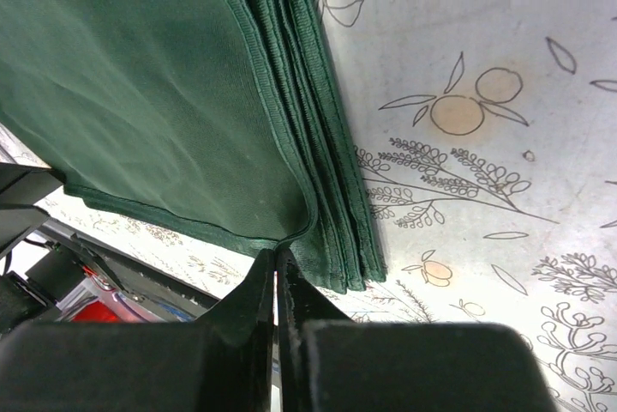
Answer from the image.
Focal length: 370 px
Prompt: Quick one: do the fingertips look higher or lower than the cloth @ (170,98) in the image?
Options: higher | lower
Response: lower

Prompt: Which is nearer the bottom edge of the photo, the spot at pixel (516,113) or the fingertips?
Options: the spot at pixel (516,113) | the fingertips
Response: the fingertips

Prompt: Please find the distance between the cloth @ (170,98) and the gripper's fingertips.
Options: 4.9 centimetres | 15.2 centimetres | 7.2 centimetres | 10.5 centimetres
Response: 7.2 centimetres

